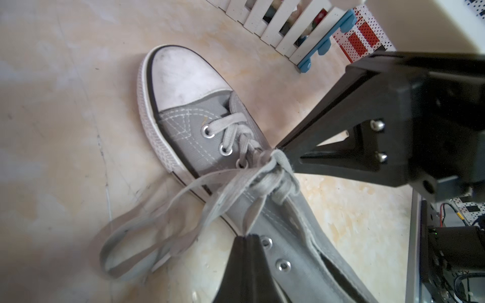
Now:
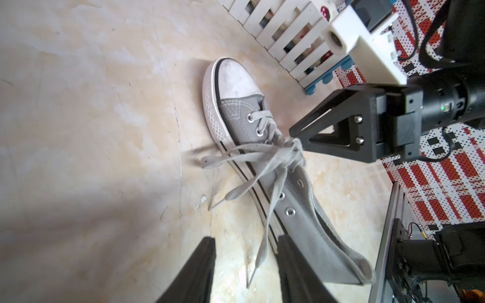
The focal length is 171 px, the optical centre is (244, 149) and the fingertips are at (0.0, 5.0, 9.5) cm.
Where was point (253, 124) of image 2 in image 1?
[215, 140]
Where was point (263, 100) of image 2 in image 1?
[231, 99]
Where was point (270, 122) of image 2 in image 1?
[241, 131]
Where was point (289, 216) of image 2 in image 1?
[283, 272]
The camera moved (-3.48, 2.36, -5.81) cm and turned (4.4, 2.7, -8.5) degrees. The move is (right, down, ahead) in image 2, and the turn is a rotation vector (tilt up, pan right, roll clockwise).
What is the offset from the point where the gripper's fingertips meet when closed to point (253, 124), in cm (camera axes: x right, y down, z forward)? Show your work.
In image 1: (215, 140)
Lens distortion: small
Without the rotation = (215, 140) rotated by (-4.4, -2.7, 8.5) degrees = (207, 148)
Shift in x = 207 - 253 = -46 px
Pixels from centre = 207 - 244 = -37 px
Depth = (focal length * move right - pixels from centre * move ahead) / shift = (171 * (-3.48) - (-37) * (-5.81)) / (-46) = (-595.08 - 214.97) / (-46) = -810.05 / (-46) = 17.6 cm
Right of the camera ≈ 0.9 cm
Down from the camera ≈ -2.4 cm
Offset = (right, down, depth) - fingertips = (0.9, -2.4, 17.6) - (0.0, 5.0, 9.5) = (0.9, -7.4, 8.1) cm
Between the fingers? no
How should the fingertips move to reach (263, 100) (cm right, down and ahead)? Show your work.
In image 1: (231, 99)
Lens distortion: small
Without the rotation = (231, 99) rotated by (-4.4, -2.7, 8.5) degrees = (230, 111)
Shift in x = 230 - 263 = -33 px
Pixels from centre = 230 - 244 = -14 px
Depth = (focal length * move right - pixels from centre * move ahead) / shift = (171 * (-3.48) - (-14) * (-5.81)) / (-33) = (-595.08 - 81.34) / (-33) = -676.42 / (-33) = 20.5 cm
Right of the camera ≈ 2.2 cm
Down from the camera ≈ -5.5 cm
Offset = (right, down, depth) - fingertips = (2.2, -5.5, 20.5) - (0.0, 5.0, 9.5) = (2.2, -10.5, 11.0) cm
Between the fingers? no
